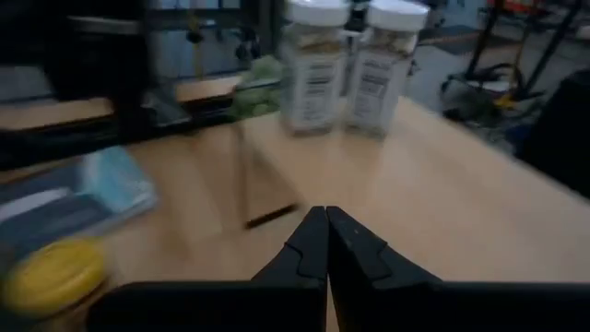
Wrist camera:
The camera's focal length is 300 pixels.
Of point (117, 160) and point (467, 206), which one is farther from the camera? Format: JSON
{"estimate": "point (117, 160)"}

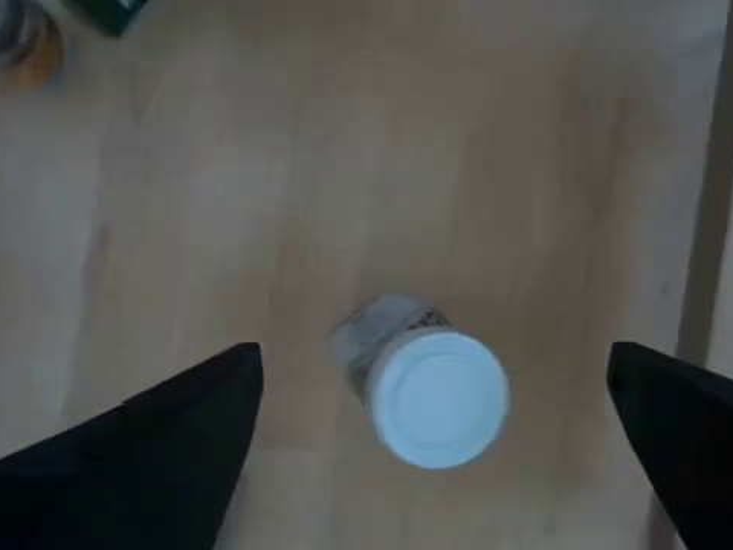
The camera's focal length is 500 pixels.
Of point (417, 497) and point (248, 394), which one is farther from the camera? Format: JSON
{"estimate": "point (417, 497)"}

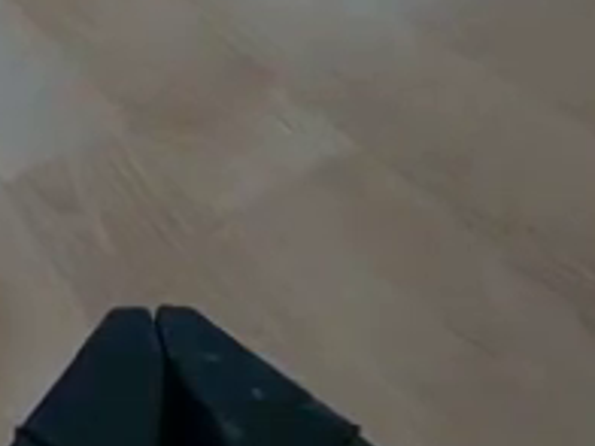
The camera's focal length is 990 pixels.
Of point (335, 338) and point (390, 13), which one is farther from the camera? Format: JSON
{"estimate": "point (390, 13)"}

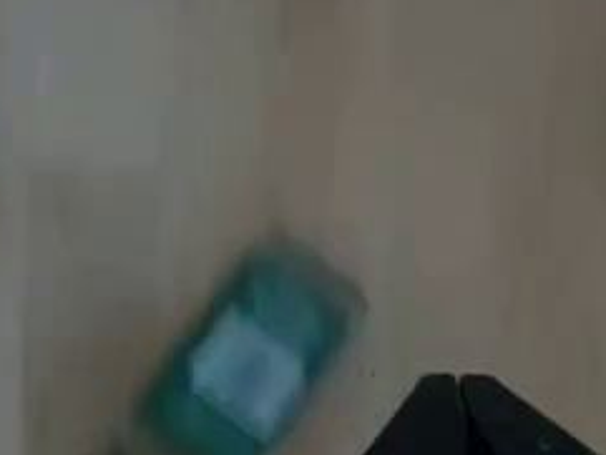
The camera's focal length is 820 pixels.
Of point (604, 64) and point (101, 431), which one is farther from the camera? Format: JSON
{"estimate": "point (604, 64)"}

